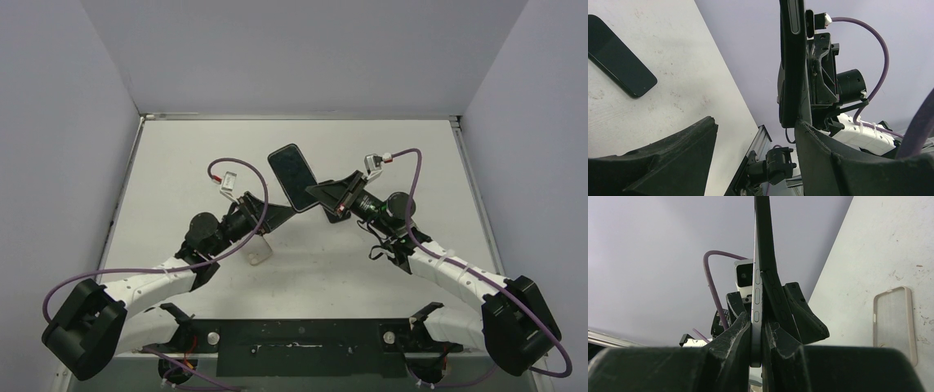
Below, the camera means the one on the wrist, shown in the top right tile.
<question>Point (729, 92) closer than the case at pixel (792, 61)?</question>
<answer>no</answer>
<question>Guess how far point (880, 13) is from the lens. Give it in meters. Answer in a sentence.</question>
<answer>The distance between the lens and point (880, 13) is 0.652 meters.</answer>
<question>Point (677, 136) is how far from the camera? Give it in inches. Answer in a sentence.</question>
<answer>The camera is separated from point (677, 136) by 3.8 inches.</answer>
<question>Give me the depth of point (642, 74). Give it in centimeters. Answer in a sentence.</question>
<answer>Point (642, 74) has a depth from the camera of 33.3 centimeters.</answer>
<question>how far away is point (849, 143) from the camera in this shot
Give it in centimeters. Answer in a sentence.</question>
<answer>Seen from the camera, point (849, 143) lies at a depth of 39.9 centimeters.</answer>
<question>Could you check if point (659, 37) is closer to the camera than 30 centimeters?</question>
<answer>no</answer>
